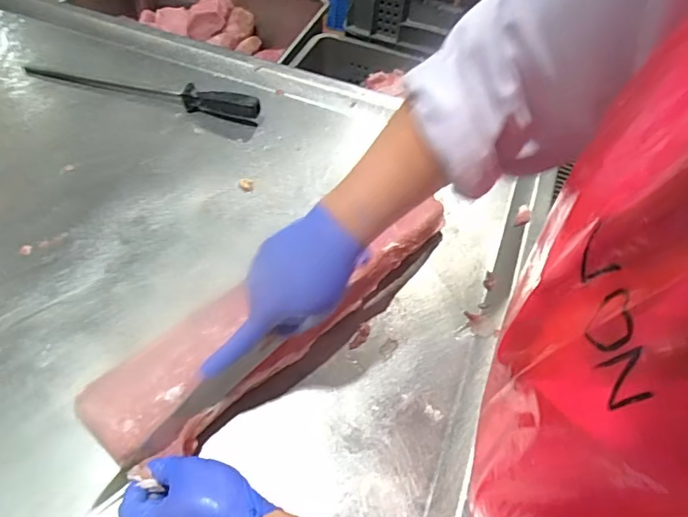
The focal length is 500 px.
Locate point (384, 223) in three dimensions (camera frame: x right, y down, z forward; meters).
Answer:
(0.033, -0.029, 0.416)

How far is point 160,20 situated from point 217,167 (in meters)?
0.919

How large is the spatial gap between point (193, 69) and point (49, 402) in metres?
0.580

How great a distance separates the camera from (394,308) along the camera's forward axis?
1.968ft

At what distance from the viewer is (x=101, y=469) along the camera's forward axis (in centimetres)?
46.8

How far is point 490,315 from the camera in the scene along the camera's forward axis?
1.922ft

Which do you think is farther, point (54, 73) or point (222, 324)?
point (54, 73)

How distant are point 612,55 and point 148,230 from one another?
0.544m

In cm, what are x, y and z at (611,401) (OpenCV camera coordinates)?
(12.0, 6.4, 22.6)

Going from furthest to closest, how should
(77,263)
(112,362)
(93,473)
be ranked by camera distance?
(77,263) → (112,362) → (93,473)

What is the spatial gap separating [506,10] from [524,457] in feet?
0.982

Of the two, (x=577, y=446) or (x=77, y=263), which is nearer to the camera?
(x=577, y=446)

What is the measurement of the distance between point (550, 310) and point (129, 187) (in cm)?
58.3

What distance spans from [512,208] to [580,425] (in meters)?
0.477

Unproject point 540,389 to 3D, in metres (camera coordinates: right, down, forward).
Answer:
(0.110, 0.073, 0.282)

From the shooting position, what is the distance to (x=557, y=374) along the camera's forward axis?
0.268 metres

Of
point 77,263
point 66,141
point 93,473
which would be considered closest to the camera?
point 93,473

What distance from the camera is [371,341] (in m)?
0.568

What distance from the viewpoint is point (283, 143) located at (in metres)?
0.772

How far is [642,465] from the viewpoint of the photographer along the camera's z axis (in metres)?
0.205

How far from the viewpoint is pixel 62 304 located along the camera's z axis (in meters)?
0.579

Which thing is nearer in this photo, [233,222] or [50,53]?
[233,222]

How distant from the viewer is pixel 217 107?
76.7 cm
